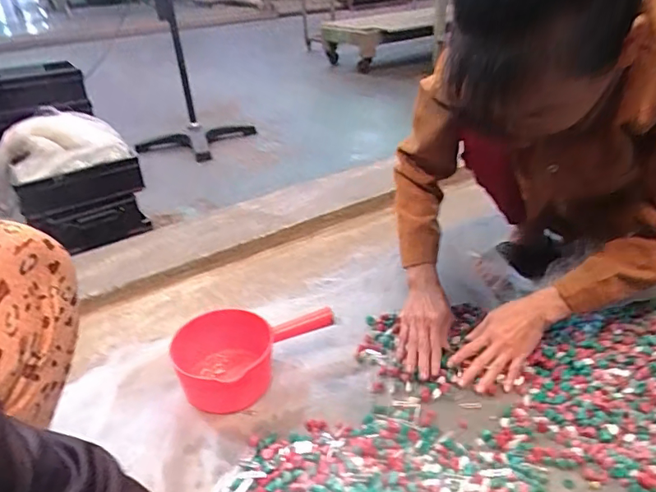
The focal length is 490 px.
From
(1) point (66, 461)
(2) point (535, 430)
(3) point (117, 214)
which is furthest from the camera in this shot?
(3) point (117, 214)

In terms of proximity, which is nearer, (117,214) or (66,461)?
(66,461)

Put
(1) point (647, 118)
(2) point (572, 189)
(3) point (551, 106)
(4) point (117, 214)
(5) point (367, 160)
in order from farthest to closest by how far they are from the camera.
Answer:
(5) point (367, 160) → (4) point (117, 214) → (2) point (572, 189) → (1) point (647, 118) → (3) point (551, 106)

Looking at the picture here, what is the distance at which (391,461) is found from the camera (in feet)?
2.024

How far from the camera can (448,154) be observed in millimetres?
826

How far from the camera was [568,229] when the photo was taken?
0.886 meters

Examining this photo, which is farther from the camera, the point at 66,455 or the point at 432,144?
the point at 432,144

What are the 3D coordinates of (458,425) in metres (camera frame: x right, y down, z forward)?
(0.181, 0.249, 0.679)

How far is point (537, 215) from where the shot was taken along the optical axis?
0.845 metres

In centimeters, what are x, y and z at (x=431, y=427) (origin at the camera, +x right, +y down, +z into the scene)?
(14.3, 24.9, 67.4)

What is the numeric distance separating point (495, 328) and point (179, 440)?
0.485 metres

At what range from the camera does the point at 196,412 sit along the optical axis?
0.702m

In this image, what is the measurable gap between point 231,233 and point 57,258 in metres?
0.895

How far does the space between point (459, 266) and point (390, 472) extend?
1.513 ft

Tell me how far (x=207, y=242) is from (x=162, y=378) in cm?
61.4

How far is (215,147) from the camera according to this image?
2561 mm

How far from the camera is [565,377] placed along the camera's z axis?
0.725 metres

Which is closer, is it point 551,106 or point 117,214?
point 551,106

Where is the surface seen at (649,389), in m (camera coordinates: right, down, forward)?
(0.438, 0.196, 0.668)

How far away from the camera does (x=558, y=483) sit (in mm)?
601

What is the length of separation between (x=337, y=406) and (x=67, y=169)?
109.1 centimetres

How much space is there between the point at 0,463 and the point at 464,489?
490mm

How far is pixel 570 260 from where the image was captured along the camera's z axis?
820mm
